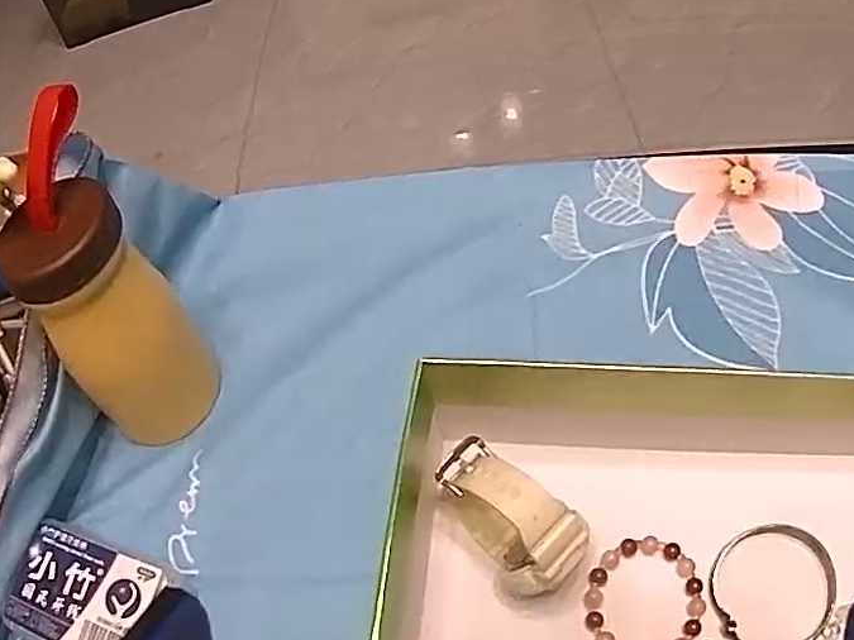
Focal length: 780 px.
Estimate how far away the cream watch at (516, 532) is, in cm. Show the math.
True span ≈ 7.0 cm
Edges: (438, 468), (570, 576)
Apparent span = sqrt((570 - 438)^2 + (576 - 468)^2) = 171 px
Distance from the camera = focal length * true span / apparent span = 780 * 7.0 / 171 = 31.9 cm
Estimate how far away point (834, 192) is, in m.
0.47
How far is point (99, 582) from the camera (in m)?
0.31
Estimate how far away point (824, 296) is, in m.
0.42
